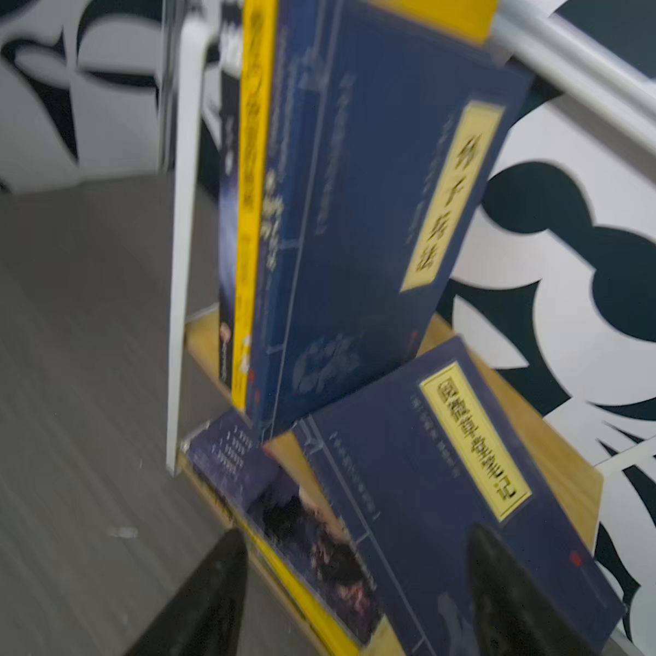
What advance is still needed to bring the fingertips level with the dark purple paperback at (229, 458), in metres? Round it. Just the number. 0.17
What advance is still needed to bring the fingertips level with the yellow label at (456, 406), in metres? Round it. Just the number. 0.14
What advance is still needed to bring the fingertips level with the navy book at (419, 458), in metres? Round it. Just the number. 0.11
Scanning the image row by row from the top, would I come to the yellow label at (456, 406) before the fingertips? Yes.
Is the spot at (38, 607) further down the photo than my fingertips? Yes.
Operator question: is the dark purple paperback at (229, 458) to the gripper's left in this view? Yes.
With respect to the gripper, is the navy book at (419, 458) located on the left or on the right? right
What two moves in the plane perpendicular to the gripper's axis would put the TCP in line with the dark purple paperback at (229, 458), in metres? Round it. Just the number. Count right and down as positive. (-0.12, 0.14)
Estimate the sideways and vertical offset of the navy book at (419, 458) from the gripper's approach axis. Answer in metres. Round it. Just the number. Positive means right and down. (0.03, 0.08)
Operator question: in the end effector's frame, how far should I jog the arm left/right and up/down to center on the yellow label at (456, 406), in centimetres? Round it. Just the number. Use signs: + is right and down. (6, 7)
